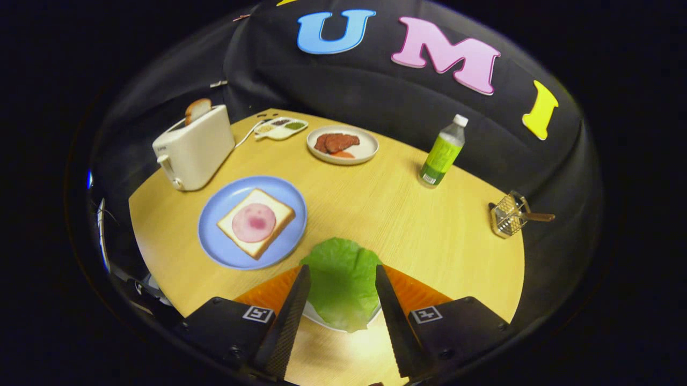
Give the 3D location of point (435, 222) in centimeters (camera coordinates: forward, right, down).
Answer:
(33.1, 18.1, 5.4)

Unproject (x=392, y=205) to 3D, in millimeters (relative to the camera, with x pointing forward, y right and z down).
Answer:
(354, 91, 12)

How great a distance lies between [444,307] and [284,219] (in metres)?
0.263

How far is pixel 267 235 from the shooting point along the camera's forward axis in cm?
24.9

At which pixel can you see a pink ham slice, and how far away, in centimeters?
(253, 222), 25.8 centimeters

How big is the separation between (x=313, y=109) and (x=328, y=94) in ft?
0.369

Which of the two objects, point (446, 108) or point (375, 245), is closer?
point (375, 245)

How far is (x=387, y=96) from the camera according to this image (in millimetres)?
498

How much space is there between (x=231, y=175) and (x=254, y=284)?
294 mm

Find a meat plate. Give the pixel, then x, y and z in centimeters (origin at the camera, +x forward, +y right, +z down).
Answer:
[343,145], at (44.9, -1.2, -16.8)

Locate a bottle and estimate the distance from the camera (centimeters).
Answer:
(442,153), 33.0 centimeters

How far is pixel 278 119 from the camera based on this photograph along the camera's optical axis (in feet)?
1.852

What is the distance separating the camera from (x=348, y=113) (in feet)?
2.012

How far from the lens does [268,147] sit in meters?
0.450

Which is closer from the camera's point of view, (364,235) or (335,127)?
(364,235)

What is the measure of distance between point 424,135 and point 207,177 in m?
0.676

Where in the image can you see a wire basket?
(509, 215)

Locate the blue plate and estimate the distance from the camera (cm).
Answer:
(220, 246), 23.0 cm

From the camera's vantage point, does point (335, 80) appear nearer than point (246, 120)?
Yes

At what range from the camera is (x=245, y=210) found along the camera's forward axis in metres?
0.270

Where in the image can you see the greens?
[343,278]

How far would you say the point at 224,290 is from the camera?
0.189 meters

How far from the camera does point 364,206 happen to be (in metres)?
0.343
